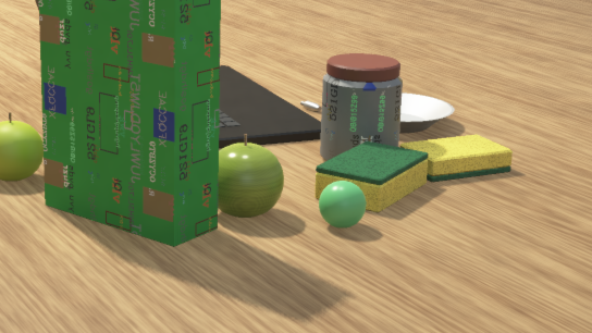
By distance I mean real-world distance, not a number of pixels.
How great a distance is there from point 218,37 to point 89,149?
0.517 feet

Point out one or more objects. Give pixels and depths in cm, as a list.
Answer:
- ball (342, 204): 101.0 cm
- box (131, 99): 96.6 cm
- sponge (463, 157): 117.9 cm
- jar (360, 102): 117.5 cm

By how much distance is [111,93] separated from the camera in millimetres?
978

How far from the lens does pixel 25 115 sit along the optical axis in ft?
4.476

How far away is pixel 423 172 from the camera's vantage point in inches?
45.32

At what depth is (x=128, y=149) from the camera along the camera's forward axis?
98.1cm

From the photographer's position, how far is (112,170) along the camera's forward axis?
0.999m

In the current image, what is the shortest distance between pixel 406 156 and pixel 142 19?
1.089 feet

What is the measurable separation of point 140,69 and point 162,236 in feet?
0.480

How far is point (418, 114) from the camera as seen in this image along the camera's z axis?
140.8 cm

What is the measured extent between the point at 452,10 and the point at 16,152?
1.262 m

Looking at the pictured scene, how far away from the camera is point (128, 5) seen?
94.2cm

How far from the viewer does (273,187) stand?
102.7 centimetres

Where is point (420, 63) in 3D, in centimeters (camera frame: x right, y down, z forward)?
(18.7, -15.5, 171.7)

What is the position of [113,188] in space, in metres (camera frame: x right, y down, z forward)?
(-0.161, 0.020, 1.004)
